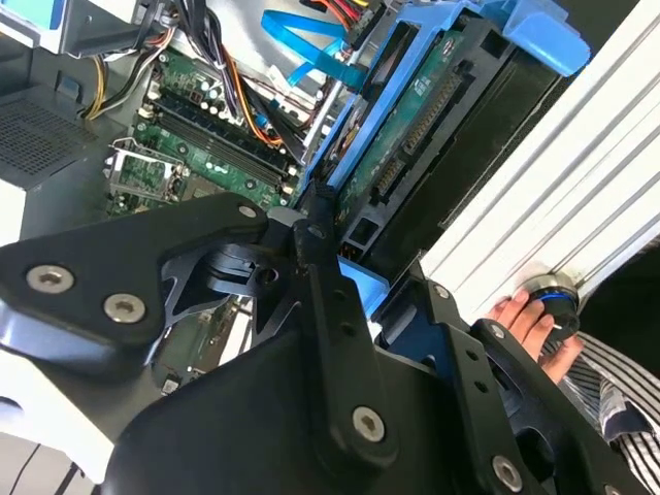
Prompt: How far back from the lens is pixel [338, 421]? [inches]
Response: Looks like 2.5 in.

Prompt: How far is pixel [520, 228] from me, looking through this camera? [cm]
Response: Estimated at 45.0 cm.

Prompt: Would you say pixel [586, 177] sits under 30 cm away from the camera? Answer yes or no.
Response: no

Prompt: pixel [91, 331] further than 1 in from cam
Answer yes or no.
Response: yes

